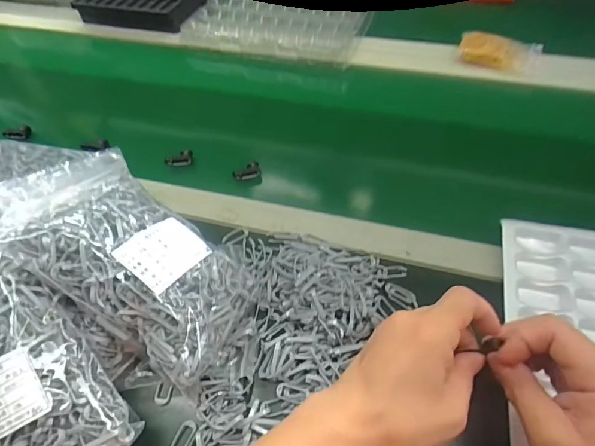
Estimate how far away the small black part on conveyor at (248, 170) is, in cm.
52.0
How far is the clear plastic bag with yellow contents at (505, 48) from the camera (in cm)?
61.7
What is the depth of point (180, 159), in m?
0.533
